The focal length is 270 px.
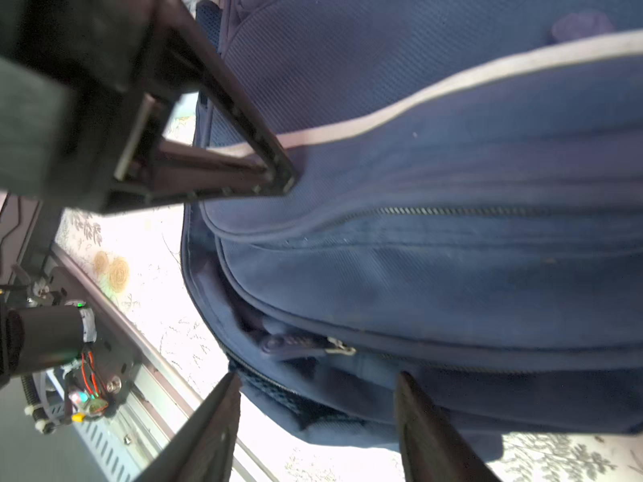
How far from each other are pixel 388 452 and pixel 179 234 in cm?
26.1

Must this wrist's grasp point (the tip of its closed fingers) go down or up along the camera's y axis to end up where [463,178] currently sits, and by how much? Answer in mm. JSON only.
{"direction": "up", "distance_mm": 68}

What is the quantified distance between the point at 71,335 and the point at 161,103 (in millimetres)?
328

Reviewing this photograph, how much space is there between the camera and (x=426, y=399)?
0.078m

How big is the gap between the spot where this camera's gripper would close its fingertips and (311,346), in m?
0.041

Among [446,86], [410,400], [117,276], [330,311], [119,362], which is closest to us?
[410,400]

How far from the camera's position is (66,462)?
1.001 ft

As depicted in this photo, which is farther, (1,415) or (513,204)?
(1,415)

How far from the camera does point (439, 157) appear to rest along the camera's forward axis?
0.100m

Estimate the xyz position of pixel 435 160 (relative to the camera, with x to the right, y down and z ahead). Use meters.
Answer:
(0.042, -0.028, 0.101)

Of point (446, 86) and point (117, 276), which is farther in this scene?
point (117, 276)

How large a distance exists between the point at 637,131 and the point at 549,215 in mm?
32

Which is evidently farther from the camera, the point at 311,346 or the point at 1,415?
the point at 1,415

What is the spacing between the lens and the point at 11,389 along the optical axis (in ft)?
1.195

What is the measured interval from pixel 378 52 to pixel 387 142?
4.5 centimetres

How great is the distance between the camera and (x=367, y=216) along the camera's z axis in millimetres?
109

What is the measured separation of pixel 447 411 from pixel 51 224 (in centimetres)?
50.4

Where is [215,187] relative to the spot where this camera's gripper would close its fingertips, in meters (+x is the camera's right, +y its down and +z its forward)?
(-0.042, -0.070, 0.017)

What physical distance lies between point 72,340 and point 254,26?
34.0cm

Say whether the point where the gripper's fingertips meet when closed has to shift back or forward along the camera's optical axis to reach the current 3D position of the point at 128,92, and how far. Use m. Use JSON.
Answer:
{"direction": "back", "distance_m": 0.027}

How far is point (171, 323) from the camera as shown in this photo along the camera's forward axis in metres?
0.273

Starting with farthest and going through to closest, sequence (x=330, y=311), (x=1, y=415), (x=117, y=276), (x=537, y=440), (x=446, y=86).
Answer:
(x=1, y=415)
(x=117, y=276)
(x=537, y=440)
(x=330, y=311)
(x=446, y=86)

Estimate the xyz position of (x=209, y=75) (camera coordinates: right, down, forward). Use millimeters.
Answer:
(-34, -47, 81)

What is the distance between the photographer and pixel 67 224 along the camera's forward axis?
0.367 m

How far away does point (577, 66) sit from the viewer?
8.5 centimetres

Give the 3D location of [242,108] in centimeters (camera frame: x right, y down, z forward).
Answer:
(-2.8, -4.4, 9.4)

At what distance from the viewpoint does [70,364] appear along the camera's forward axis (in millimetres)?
294
